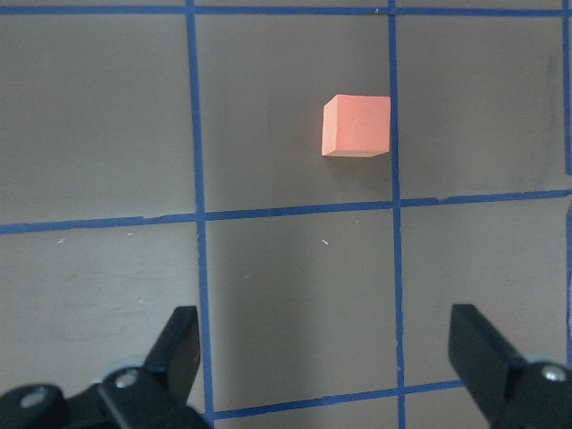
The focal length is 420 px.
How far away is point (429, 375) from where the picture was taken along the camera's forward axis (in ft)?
1.77

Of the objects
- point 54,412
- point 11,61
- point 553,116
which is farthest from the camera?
point 553,116

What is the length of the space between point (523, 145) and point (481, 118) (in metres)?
0.07

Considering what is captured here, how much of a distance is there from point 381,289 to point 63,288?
37.4cm

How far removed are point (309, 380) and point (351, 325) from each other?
0.09 meters

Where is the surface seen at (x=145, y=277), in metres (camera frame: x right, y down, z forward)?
(-0.171, 0.074, 0.482)

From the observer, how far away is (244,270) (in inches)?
19.60

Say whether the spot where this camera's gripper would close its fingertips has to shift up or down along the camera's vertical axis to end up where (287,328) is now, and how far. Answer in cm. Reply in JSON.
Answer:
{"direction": "down", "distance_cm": 10.2}

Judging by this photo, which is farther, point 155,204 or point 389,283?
point 389,283

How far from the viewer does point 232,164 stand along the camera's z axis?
0.49 meters

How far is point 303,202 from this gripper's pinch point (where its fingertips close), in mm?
349

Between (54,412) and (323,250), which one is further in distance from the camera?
(323,250)

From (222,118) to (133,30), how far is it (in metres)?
0.14

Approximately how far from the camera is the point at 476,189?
1.757 feet

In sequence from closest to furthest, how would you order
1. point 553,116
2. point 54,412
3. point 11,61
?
point 54,412 → point 11,61 → point 553,116

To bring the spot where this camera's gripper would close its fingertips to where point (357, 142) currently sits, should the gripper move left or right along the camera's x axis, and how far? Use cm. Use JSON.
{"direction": "right", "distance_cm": 5.7}

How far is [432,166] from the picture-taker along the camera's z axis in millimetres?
525

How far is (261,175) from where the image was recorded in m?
0.49

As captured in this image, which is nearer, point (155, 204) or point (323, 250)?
point (155, 204)

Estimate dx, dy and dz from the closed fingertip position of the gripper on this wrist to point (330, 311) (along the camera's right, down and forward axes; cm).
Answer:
(3.4, 8.3, 35.7)

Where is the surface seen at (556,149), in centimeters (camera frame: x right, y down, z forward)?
(34.7, -8.4, 54.9)

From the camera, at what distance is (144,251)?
0.48 m

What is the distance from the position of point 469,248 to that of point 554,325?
0.550ft

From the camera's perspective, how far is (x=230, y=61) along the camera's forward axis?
0.48 m

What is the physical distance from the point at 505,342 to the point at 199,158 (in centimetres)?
41.5

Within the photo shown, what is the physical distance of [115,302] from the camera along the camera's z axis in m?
0.48

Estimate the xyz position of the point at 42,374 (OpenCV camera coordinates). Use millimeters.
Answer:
(-284, 183, 470)
